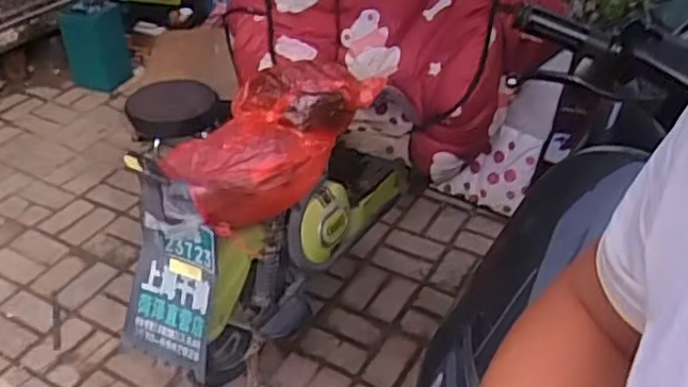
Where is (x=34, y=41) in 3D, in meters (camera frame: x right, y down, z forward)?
(-1.175, -0.576, 2.656)

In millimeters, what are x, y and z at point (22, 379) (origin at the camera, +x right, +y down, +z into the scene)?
(-791, 458, 1723)

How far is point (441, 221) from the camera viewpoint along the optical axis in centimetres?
221.6

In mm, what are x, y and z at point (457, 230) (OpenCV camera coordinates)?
(347, 113, 2143)

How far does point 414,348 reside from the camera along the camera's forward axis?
178.1cm

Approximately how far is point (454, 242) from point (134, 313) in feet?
3.31

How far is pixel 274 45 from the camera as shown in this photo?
70.89 inches

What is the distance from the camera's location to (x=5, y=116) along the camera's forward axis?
2.60m

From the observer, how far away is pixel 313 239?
157.9 centimetres

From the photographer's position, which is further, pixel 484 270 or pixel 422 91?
pixel 422 91

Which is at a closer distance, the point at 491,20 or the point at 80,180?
the point at 491,20

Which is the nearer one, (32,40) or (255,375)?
(255,375)

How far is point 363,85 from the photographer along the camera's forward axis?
4.937 feet

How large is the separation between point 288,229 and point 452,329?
0.58 meters

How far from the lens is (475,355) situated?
3.302ft

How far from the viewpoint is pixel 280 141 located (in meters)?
1.42

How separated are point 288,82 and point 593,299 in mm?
1062

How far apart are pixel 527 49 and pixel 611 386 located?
1390mm

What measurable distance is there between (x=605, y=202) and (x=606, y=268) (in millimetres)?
634

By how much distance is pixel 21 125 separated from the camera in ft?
8.37

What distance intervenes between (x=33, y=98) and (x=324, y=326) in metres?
1.61

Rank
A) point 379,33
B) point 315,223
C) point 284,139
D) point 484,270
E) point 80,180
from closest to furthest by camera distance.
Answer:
1. point 484,270
2. point 284,139
3. point 315,223
4. point 379,33
5. point 80,180

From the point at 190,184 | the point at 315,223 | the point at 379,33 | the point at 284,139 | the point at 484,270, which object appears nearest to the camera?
the point at 484,270
